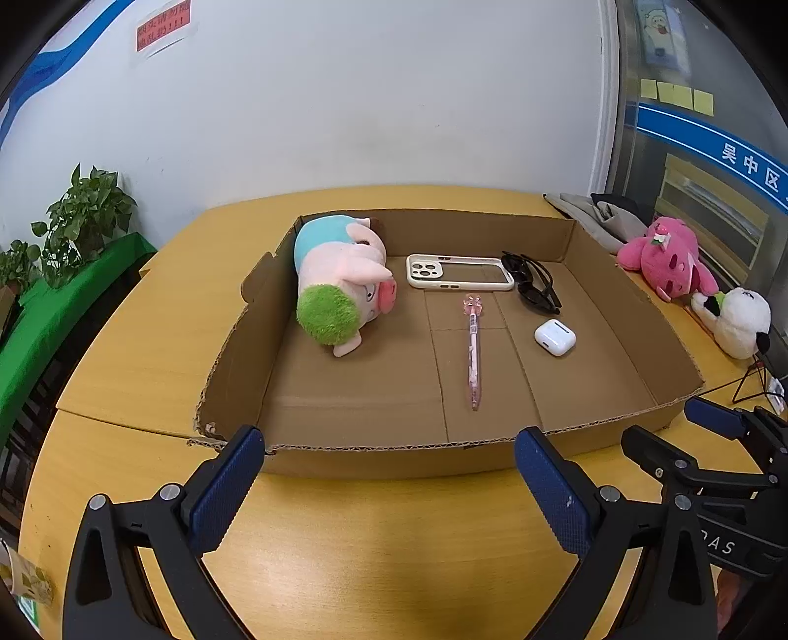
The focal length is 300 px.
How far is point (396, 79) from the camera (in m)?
0.59
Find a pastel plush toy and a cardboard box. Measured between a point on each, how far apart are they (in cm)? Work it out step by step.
Pastel plush toy: pixel (345, 283), depth ≈ 26.9 cm
Cardboard box: pixel (387, 409), depth ≈ 26.3 cm
Offset across the image ≈ 11.9 cm
Depth offset = 26.9 − 26.3 = 0.6 cm
Distance = √(offset across the image² + depth offset²) = √(11.9² + 0.6²) = 11.9 cm
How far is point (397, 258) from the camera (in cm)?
45.4
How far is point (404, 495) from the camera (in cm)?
21.1
